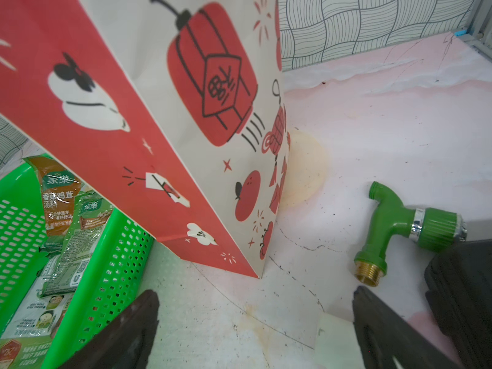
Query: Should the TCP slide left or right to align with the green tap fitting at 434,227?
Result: right
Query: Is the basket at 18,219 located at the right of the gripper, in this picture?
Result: Nope
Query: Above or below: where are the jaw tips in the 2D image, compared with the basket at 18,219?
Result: Below
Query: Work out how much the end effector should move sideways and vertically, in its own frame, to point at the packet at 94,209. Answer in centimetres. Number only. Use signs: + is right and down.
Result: (-24.2, 8.8)
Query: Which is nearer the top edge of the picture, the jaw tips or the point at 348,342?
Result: The jaw tips
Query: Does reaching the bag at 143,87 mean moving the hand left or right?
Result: left
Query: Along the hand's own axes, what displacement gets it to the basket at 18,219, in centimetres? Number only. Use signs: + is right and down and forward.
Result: (-35.5, 10.0, 18.7)
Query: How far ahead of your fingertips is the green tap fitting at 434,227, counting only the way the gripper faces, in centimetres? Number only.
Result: 8.5
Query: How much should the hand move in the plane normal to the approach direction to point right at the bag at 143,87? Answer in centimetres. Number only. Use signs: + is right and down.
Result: (-4.1, -8.2)
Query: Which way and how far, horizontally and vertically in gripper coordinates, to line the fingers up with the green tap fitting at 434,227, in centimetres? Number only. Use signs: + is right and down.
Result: (16.0, 2.8)
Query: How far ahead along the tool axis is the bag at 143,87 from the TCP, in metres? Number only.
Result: 0.020
